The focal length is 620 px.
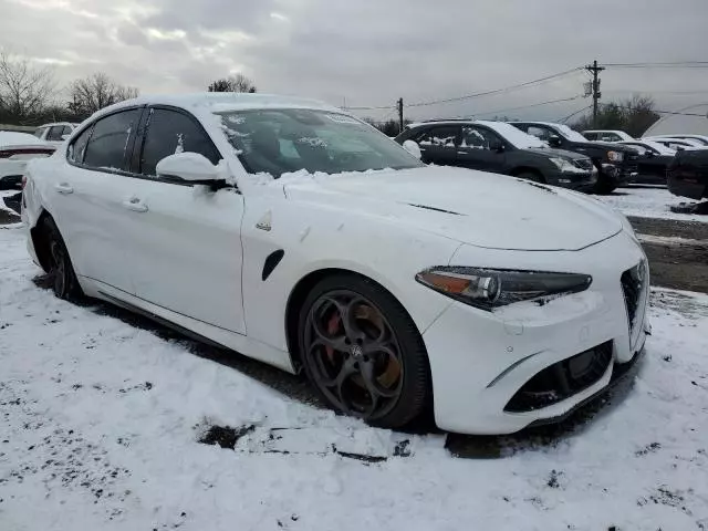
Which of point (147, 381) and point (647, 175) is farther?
point (647, 175)

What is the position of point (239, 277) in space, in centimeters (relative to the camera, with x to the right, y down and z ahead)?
(-55, 6, 301)

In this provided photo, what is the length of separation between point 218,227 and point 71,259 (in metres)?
1.88

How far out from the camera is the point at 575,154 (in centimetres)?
1092

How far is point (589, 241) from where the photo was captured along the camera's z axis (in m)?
2.62

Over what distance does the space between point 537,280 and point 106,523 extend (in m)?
1.76

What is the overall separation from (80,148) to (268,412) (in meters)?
2.76

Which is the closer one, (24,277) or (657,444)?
(657,444)

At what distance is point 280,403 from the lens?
2955 millimetres

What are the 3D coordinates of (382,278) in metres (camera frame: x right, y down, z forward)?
(0.11, 0.05, 2.45)

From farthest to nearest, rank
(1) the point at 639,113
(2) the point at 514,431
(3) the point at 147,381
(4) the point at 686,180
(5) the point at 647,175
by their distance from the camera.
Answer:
(1) the point at 639,113 > (5) the point at 647,175 > (4) the point at 686,180 > (3) the point at 147,381 > (2) the point at 514,431

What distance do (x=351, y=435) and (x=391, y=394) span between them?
0.25m

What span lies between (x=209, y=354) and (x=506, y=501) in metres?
1.98

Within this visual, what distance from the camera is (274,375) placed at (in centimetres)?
332

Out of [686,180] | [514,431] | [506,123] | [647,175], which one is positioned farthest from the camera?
[647,175]

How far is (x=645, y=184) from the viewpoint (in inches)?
593

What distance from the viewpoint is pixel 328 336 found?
277 centimetres

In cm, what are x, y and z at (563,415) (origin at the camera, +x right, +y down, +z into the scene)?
(81, 58, 241)

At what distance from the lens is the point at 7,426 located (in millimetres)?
2811

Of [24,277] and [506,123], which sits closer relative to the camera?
[24,277]

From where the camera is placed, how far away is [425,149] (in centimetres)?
1096

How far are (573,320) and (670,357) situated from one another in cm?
136

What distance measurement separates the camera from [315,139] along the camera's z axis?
362 cm
